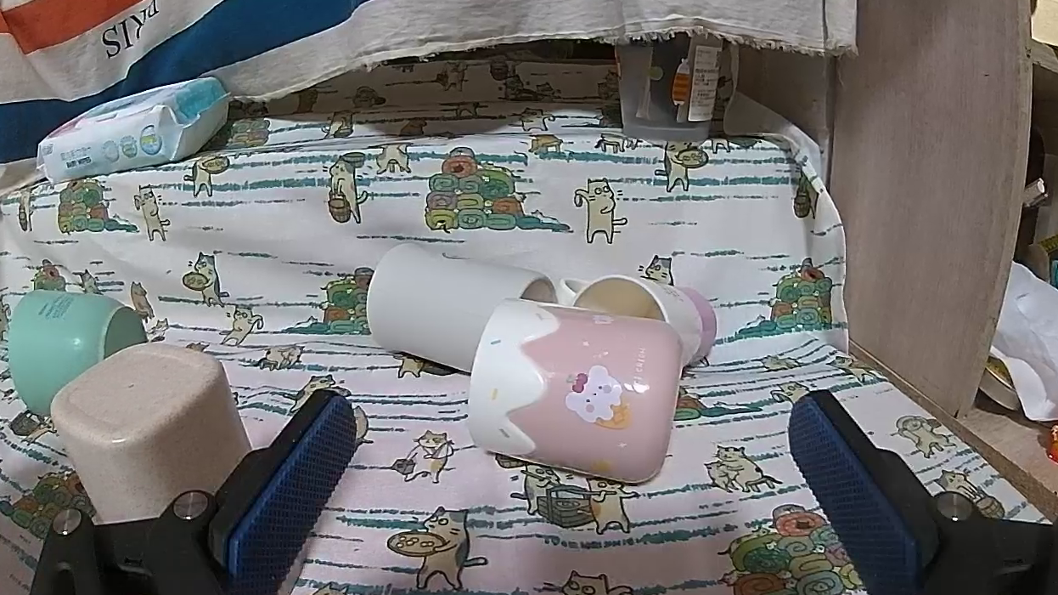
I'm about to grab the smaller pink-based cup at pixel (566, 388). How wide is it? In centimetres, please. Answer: 9.3 centimetres
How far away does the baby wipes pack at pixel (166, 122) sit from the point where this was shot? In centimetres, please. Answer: 33.5 centimetres
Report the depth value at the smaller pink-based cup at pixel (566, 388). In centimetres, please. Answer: 22.3 centimetres
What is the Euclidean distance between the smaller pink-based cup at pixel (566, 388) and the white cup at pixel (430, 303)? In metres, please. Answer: 0.140 metres
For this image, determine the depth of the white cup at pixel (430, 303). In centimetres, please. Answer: 32.7 centimetres
